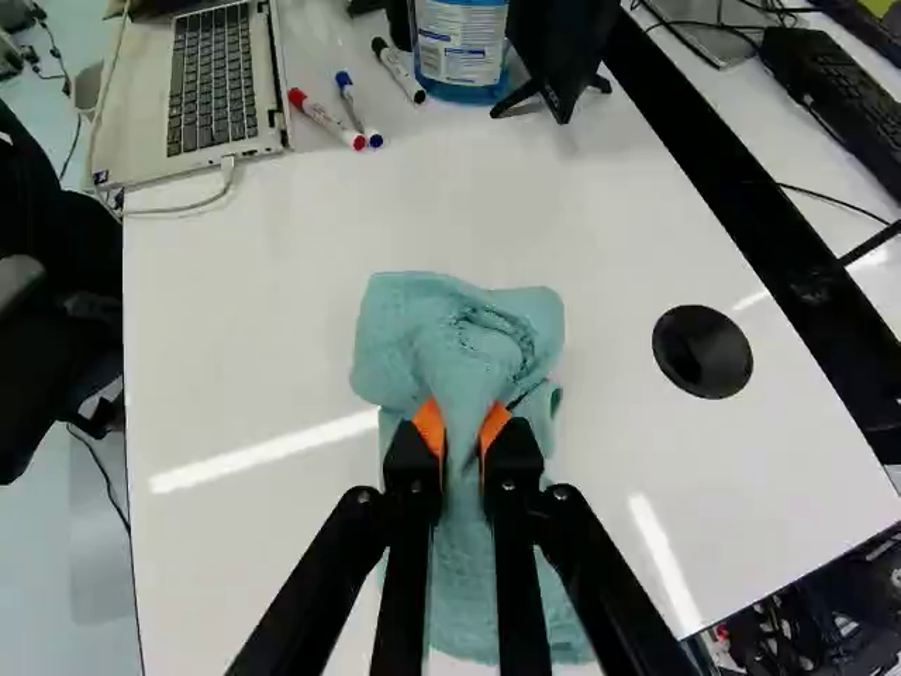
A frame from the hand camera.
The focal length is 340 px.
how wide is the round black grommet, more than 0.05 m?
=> yes
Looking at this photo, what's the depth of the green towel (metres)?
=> 0.152 m
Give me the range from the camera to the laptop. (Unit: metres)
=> 0.393 m
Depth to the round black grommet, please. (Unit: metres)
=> 0.305 m
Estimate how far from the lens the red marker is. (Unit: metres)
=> 0.377 m
